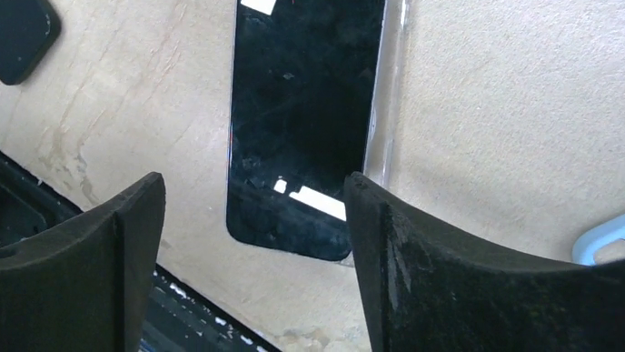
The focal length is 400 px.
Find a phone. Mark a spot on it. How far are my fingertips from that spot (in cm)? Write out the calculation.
Where the fingertips would meet: pixel (254, 180), depth ≈ 15.0 cm
Phone: pixel (320, 10), depth ≈ 18.4 cm
Ahead = object depth − fingertip depth = 18.4 − 15.0 = 3.4 cm
Right of the fingertips ≈ 3.0 cm
Down from the fingertips ≈ -7.6 cm
Distance = √(ahead² + right² + down²) = √(3.4² + 3.0² + (-7.6)²) = 8.8 cm
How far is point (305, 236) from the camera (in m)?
0.20
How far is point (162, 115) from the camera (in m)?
0.25
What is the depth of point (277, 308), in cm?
24.5
